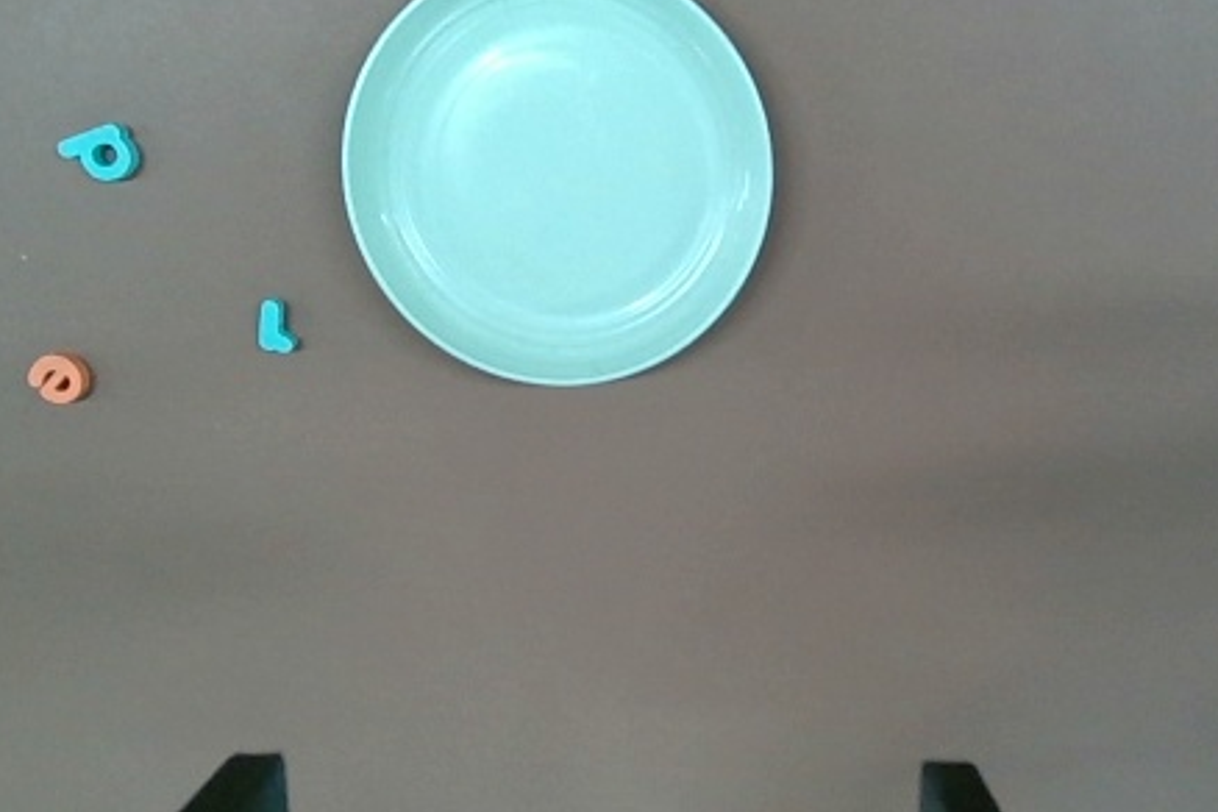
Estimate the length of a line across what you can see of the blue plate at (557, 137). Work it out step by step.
Physical size ≈ 19.8 cm
Edges: (343, 168), (771, 168)
Size in pixels = 771 - 343 = 428 px
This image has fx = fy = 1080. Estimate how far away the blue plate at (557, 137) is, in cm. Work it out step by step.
Distance from the camera = focal length × physical size / size in pixels = 1080 × 19.8 / 428 = 50.0 cm
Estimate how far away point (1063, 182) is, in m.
0.525
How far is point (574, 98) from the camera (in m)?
0.509
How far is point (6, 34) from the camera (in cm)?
50.2
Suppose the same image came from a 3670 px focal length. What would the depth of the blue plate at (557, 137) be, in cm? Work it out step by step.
Distance from the camera = focal length × physical size / size in pixels = 3670 × 19.8 / 428 = 169.8 cm
